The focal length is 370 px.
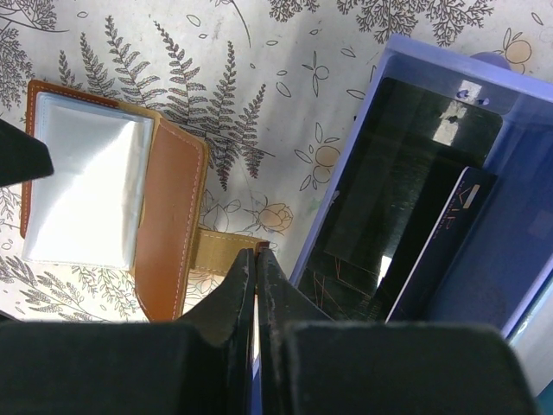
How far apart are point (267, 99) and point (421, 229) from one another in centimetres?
10.0

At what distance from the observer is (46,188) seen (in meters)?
0.185

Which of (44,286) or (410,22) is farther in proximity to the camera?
(44,286)

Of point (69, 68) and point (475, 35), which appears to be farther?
point (69, 68)

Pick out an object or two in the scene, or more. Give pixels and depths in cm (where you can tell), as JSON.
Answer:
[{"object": "light blue tray", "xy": [494, 96]}, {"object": "black card", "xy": [400, 191], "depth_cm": 17.5}, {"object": "dark navy card", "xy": [442, 243], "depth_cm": 16.0}]

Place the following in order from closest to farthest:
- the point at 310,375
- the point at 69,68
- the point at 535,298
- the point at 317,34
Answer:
the point at 310,375 → the point at 535,298 → the point at 317,34 → the point at 69,68

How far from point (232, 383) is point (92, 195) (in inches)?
6.91

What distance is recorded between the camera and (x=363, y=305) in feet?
0.607

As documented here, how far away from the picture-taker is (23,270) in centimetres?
25.8

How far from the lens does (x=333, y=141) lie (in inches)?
7.67

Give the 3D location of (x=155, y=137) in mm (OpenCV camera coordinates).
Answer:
(-63, -36, 192)

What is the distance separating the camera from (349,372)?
0.031 meters

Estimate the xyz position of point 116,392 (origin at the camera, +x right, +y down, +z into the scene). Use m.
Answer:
(-0.013, 0.015, 0.029)

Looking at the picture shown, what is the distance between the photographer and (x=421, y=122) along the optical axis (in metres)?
0.171

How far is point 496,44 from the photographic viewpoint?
0.171 metres

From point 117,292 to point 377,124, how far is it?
0.636ft

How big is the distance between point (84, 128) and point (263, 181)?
0.324 feet

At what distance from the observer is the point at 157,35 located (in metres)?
0.199
